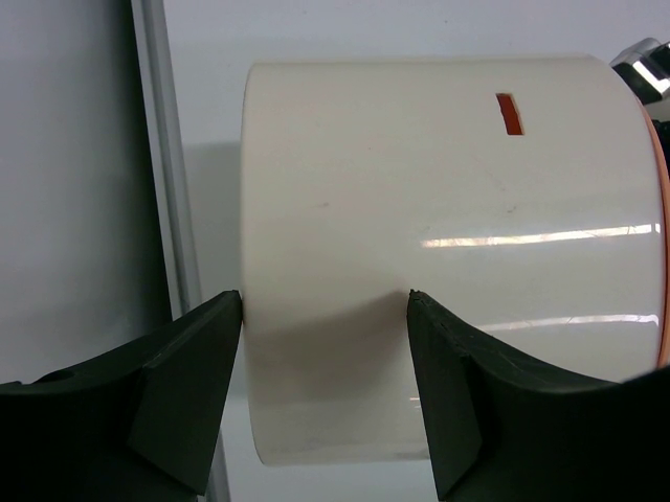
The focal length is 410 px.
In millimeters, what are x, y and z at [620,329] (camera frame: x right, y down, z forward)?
(106, 30, 153)

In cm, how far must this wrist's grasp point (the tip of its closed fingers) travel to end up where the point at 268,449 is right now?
6.4

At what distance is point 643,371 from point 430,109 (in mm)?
131

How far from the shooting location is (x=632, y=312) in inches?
6.00

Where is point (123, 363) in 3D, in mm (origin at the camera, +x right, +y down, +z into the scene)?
(-45, 23, 84)

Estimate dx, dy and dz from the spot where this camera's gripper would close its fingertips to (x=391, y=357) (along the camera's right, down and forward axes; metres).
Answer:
(0.026, 0.020, 0.000)

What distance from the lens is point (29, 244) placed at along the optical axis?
0.982ft

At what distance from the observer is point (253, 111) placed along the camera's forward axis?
155 millimetres

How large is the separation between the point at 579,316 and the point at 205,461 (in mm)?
137

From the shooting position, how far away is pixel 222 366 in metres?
0.130

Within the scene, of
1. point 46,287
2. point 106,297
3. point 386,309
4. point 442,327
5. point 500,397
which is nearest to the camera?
point 500,397

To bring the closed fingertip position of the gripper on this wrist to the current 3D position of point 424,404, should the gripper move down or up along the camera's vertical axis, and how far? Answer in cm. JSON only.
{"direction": "down", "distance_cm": 2.8}

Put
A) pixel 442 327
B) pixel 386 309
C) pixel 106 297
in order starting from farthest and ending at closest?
1. pixel 106 297
2. pixel 386 309
3. pixel 442 327

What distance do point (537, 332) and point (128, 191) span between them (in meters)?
0.395

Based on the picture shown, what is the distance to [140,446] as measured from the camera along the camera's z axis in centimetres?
7.8

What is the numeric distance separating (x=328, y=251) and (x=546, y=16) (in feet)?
1.365

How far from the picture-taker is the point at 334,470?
1.296 feet

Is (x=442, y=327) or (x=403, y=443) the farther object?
(x=403, y=443)

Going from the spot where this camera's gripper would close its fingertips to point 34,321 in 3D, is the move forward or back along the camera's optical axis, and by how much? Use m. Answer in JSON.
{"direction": "forward", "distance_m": 0.146}

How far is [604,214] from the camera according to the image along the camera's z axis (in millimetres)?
151

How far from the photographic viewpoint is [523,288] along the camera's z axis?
0.149 m

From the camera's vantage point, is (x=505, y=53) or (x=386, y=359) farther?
(x=505, y=53)

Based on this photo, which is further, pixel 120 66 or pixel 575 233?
pixel 120 66

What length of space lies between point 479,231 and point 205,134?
30.9cm

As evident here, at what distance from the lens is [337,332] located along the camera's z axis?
0.478ft

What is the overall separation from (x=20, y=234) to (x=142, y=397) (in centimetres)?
28.7

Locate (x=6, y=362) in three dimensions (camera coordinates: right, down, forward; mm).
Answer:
(-218, 73, 267)
